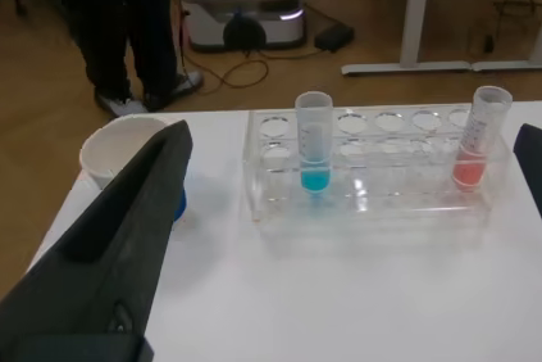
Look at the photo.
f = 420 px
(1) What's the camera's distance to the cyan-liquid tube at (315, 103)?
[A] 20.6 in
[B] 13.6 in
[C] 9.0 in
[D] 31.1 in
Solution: B
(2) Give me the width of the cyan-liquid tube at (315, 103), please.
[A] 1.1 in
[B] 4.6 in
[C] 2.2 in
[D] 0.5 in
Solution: A
